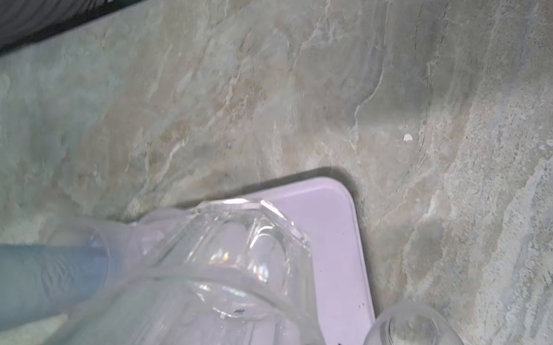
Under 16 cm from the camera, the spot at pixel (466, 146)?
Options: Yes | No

No

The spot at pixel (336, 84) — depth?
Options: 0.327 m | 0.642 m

0.327 m

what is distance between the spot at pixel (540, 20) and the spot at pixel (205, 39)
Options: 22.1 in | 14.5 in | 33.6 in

14.5 in

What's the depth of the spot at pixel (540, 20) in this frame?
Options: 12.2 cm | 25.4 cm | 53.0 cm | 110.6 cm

25.4 cm

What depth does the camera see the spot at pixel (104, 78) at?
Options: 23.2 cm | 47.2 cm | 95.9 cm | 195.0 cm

47.2 cm

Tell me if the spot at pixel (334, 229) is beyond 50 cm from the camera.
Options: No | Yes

No

